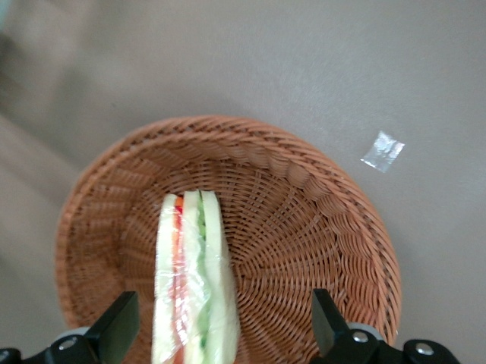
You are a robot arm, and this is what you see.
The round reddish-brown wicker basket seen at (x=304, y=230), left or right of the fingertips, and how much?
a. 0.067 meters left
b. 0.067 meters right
b. 0.067 meters right
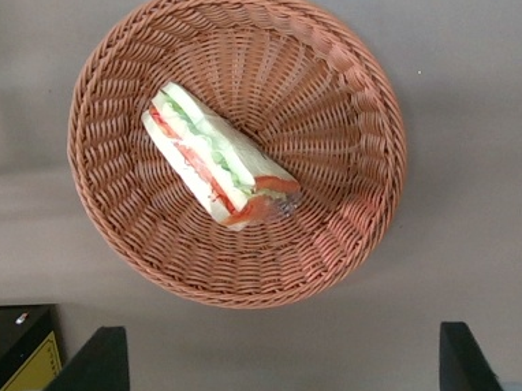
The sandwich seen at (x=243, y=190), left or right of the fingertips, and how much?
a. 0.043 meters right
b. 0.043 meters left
b. 0.043 meters left
